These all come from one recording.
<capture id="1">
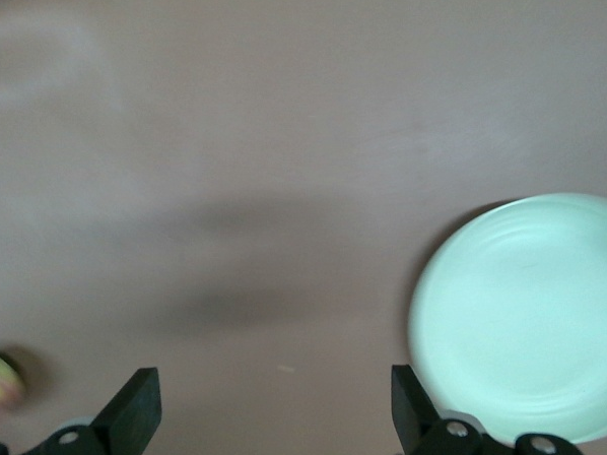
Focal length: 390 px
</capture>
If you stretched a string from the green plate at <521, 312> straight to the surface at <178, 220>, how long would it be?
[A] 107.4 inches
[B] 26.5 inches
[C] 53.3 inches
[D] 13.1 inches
D
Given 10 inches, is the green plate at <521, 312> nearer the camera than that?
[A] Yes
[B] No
B
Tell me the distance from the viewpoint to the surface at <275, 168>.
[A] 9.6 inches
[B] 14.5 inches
B
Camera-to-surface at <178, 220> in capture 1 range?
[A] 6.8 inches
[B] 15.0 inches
B
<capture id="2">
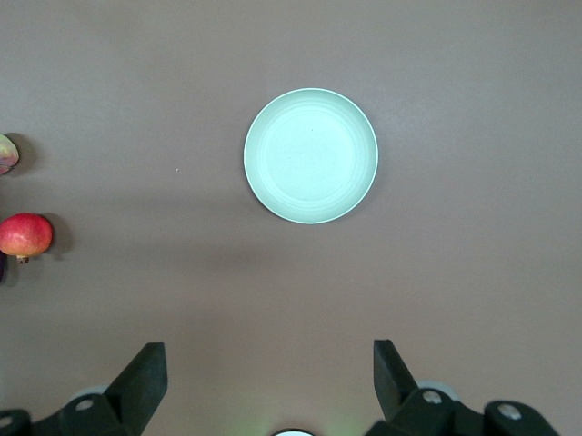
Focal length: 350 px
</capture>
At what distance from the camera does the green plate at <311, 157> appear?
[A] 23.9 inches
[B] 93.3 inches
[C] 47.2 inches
A
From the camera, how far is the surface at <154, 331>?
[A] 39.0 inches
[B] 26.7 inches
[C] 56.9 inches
B
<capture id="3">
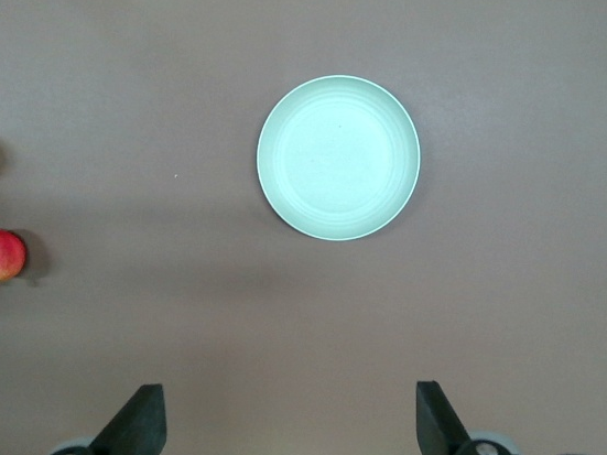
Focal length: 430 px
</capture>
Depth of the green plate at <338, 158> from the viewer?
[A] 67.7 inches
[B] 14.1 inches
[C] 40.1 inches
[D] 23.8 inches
D
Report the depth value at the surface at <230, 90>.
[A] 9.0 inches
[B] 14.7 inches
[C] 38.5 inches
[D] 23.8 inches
D
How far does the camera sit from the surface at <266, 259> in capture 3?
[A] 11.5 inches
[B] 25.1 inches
B
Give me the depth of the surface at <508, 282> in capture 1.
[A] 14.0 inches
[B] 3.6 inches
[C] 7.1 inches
A
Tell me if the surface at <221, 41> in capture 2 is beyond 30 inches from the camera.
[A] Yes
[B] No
B
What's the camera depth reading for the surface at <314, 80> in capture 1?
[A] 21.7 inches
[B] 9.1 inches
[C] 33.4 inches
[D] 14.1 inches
D
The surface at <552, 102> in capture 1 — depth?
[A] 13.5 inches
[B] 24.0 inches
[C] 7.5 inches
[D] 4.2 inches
A
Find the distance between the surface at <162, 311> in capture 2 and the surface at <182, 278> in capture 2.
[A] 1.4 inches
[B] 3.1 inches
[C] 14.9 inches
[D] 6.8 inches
B
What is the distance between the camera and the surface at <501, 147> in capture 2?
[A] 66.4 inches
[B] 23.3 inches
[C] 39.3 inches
B
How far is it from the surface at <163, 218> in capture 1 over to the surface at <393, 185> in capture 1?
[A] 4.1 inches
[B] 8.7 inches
B
